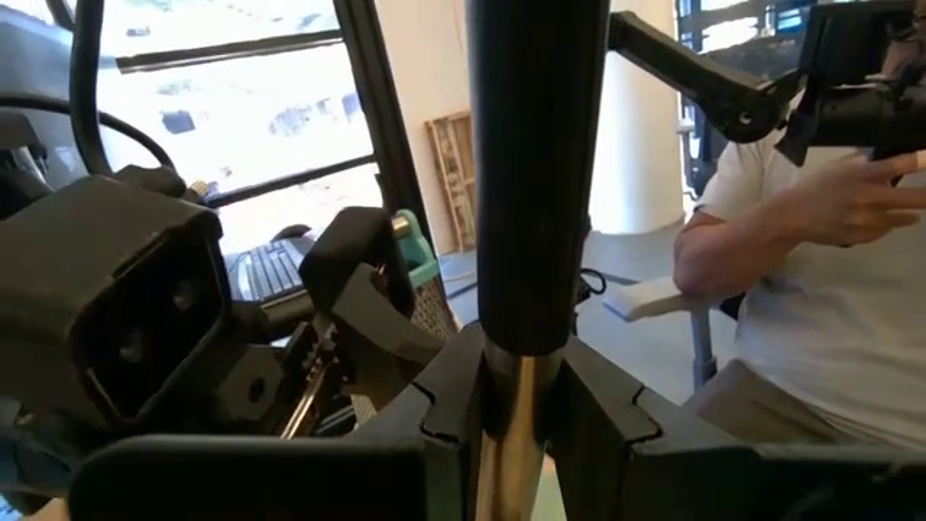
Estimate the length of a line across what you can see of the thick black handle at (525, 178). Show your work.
Physical span ≈ 1.5 cm
Edges: (478, 178), (591, 178)
Apparent span = 591 − 478 = 113 px
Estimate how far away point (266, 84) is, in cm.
317.4
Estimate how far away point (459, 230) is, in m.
3.610
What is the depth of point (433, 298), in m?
0.523
